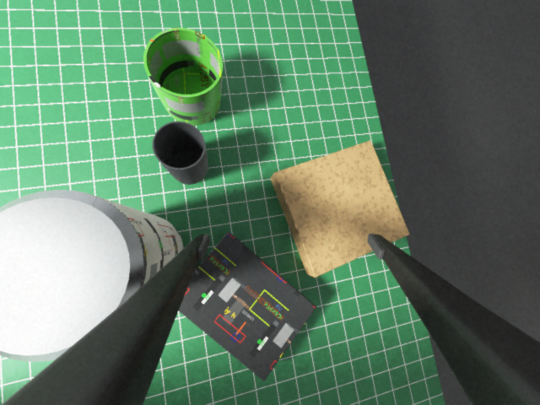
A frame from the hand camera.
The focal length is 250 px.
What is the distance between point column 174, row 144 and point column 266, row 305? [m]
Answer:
0.154 m
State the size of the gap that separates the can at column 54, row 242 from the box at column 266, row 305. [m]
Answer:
0.009 m
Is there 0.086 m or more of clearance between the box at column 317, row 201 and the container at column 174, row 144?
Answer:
No
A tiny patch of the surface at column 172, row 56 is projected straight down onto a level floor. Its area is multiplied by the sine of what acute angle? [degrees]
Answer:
2°
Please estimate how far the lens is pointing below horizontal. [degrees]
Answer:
76°
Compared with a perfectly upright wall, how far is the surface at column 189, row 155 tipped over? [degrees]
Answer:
90°
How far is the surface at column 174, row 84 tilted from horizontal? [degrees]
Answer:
0°
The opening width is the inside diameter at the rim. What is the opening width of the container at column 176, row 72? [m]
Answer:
0.053 m
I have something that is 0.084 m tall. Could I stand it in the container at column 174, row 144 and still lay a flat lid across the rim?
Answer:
No
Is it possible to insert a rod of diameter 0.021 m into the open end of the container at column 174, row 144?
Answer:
Yes
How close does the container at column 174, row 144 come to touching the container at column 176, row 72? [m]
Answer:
0.020 m
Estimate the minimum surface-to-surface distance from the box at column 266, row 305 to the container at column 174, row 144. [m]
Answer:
0.052 m
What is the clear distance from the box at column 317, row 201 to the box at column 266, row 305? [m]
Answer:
0.018 m
